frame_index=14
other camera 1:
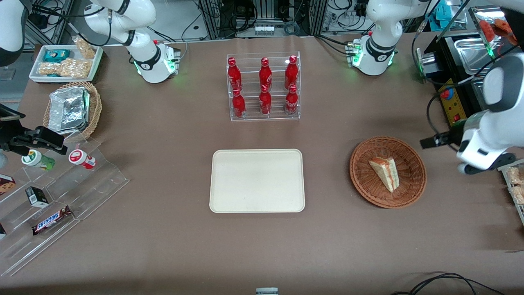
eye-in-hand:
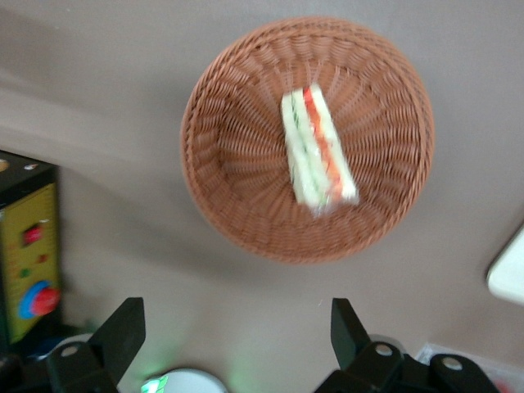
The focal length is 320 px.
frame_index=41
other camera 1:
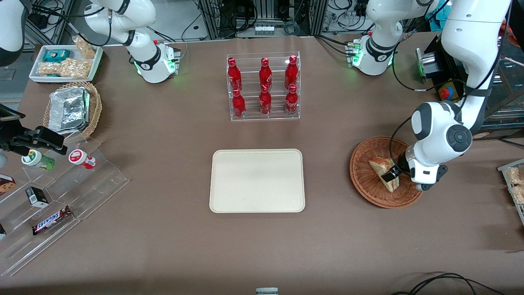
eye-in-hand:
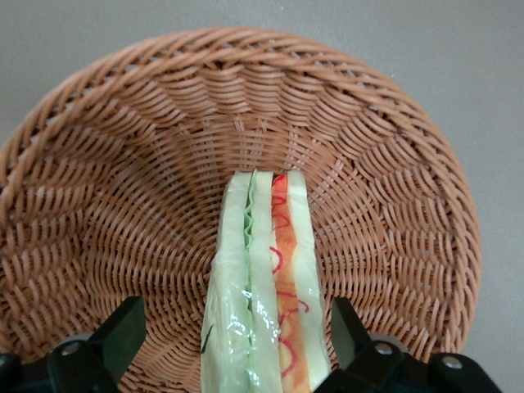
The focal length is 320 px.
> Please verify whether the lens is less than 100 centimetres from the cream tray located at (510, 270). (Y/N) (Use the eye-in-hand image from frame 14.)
Y
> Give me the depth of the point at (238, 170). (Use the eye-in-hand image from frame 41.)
20.9 centimetres
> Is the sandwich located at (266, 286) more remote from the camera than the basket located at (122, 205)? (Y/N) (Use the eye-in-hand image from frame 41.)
N
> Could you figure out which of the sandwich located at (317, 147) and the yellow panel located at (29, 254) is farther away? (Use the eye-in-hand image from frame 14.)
The yellow panel
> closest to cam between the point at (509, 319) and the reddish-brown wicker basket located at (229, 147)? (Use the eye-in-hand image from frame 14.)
The reddish-brown wicker basket located at (229, 147)
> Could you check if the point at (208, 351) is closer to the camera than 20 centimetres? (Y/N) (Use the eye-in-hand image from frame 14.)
N
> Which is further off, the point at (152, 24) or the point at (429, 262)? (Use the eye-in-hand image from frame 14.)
The point at (429, 262)
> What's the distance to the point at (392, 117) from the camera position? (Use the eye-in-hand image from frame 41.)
16.5 centimetres
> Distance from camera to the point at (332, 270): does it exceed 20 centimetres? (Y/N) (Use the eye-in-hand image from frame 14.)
Y
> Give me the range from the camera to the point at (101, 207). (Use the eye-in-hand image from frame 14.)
48.9 centimetres
